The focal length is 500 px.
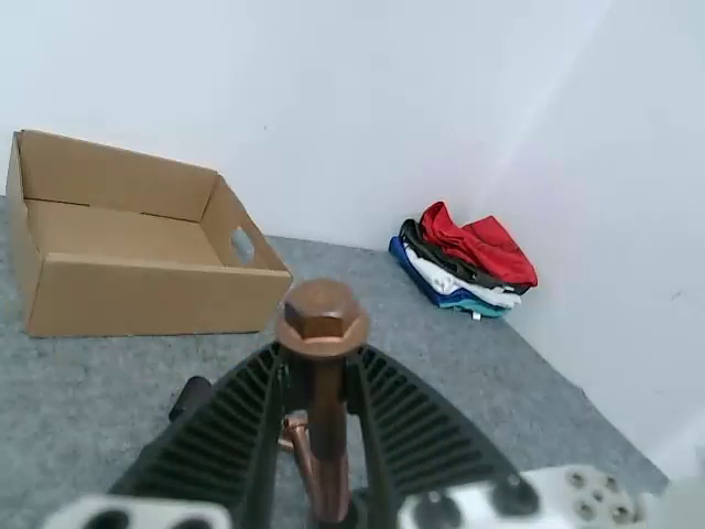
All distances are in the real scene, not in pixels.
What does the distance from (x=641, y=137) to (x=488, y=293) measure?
0.282 metres

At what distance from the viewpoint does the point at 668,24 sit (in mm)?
627

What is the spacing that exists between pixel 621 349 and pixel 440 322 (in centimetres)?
23.7

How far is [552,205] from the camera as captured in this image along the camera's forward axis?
2.404ft

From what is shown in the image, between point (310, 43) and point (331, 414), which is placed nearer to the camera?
point (331, 414)

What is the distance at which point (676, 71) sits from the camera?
618 mm

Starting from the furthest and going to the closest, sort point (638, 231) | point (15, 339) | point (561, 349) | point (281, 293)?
point (561, 349)
point (638, 231)
point (281, 293)
point (15, 339)

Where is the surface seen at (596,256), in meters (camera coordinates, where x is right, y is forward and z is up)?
(0.336, 0.682, 0.012)

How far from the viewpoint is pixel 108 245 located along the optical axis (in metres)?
0.452

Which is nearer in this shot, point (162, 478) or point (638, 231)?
point (162, 478)

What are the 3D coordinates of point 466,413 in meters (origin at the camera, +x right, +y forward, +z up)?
(0.119, 0.512, -0.153)

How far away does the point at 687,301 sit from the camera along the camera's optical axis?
1.963 feet

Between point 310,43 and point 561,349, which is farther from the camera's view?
point 561,349

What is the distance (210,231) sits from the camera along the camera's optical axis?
21.14 inches

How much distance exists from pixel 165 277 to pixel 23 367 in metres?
0.101

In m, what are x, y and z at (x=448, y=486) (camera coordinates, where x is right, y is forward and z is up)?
(0.016, 0.081, -0.036)

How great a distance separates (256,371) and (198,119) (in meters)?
0.453

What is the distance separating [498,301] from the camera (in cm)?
72.6

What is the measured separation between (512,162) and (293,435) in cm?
59.5

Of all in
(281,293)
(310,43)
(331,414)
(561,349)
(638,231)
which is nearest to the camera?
(331,414)

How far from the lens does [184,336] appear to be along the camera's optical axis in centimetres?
40.4

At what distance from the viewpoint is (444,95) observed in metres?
0.655

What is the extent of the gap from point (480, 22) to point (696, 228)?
360mm
